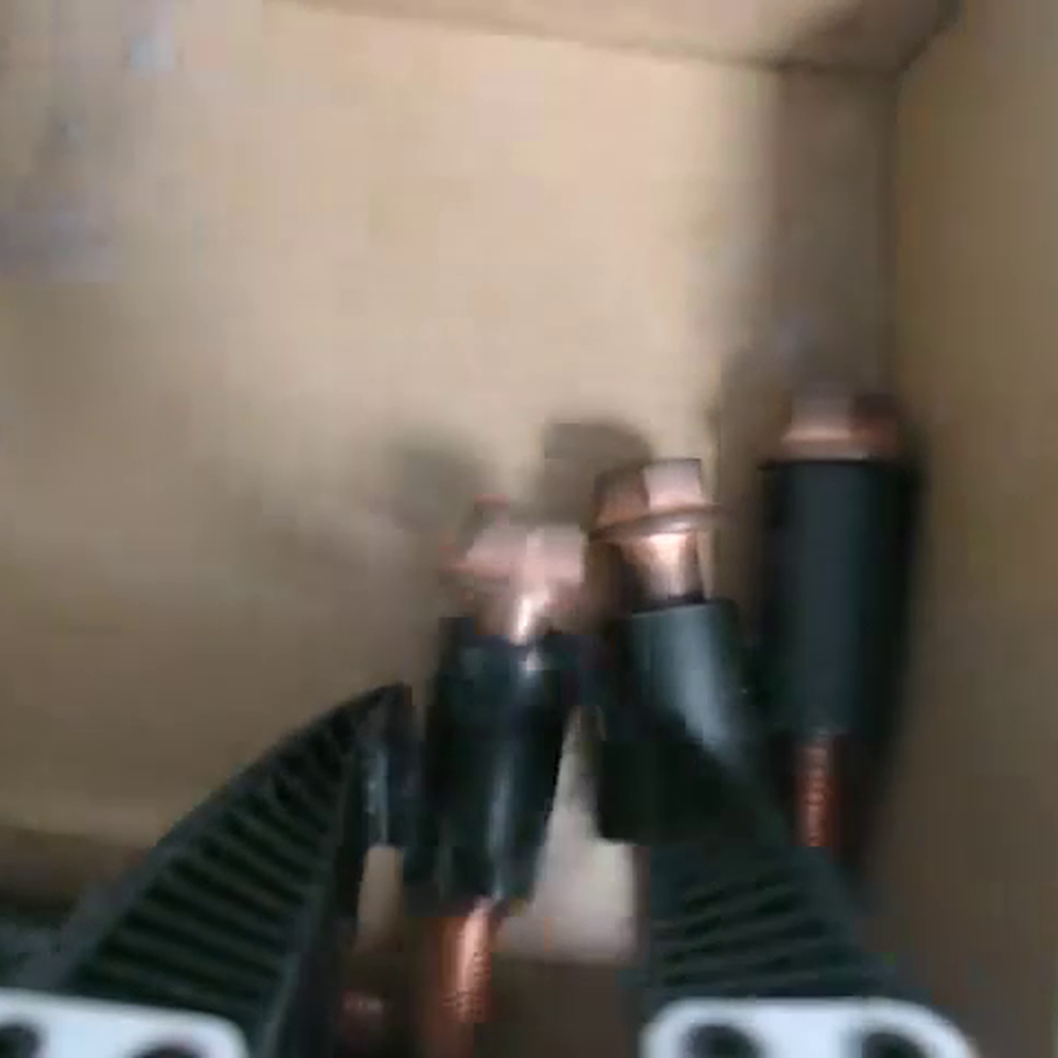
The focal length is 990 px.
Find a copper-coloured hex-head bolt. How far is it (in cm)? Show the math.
Location: (653, 505)
Endpoints: (652, 461), (652, 607)
Size in pixels = 607 - 461 = 146 px
Actual size ≈ 1.9 cm
Distance from the camera = focal length * actual size / size in pixels = 990 * 1.9 / 146 = 12.9 cm
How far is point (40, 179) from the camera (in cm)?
14.9
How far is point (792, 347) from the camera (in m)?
0.150
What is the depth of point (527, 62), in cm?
15.5
